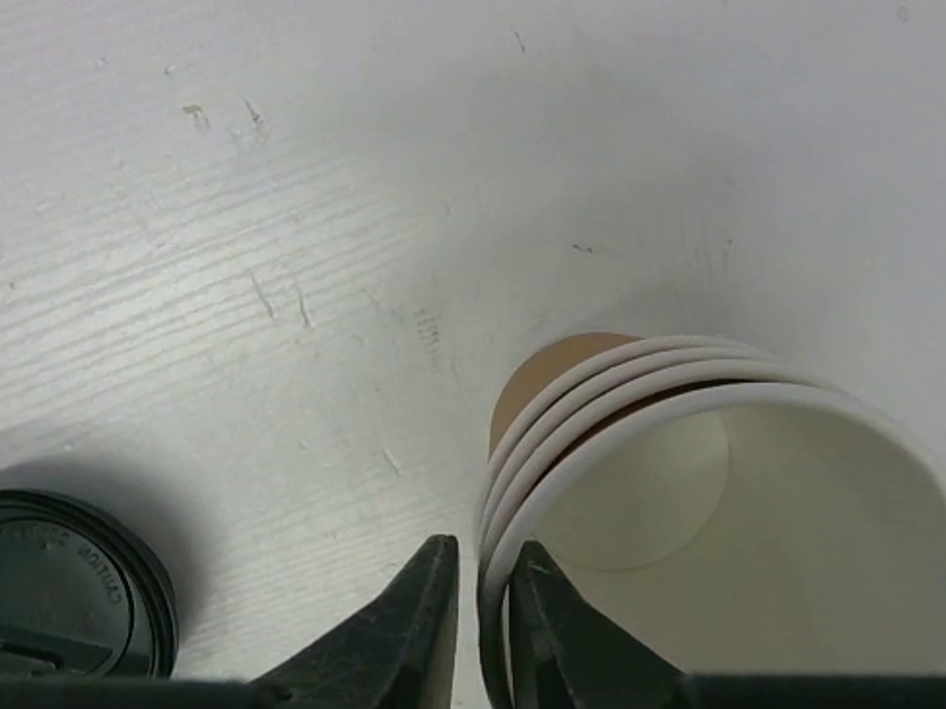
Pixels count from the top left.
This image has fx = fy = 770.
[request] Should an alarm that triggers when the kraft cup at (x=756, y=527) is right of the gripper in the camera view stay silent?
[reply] No.
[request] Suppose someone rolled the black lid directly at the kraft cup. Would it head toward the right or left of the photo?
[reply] Right.
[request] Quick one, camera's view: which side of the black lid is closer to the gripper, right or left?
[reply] Right.
